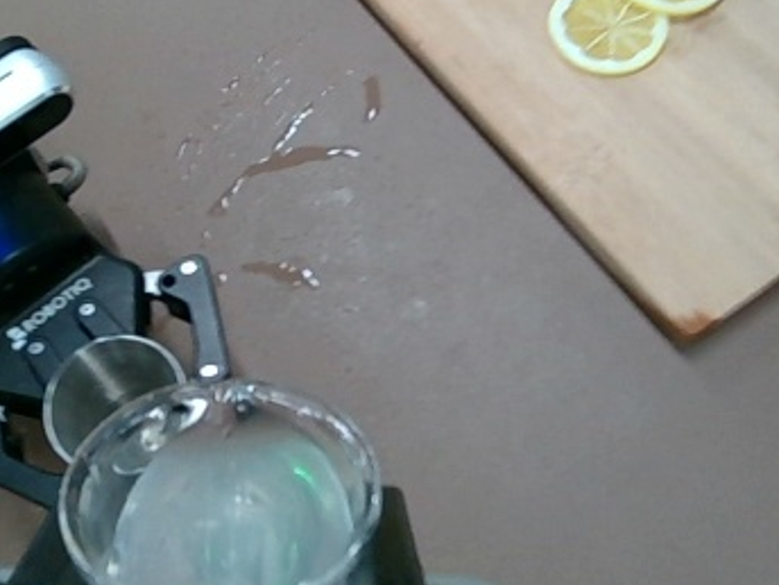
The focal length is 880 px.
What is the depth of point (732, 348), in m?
0.395
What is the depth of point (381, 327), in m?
0.433
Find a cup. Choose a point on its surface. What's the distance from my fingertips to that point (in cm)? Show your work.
Where the fingertips would meet: at (237, 535), depth ≈ 16.4 cm
Cup: at (216, 504), depth ≈ 15.0 cm
Ahead = object depth − fingertip depth = 15.0 − 16.4 = -1.4 cm
Right of the fingertips ≈ -0.3 cm
Down from the fingertips ≈ -1.0 cm
Straight-line distance = √(ahead² + right² + down²) = √((-1.4)² + (-0.3)² + (-1.0)²) = 1.7 cm
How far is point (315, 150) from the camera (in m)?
0.481
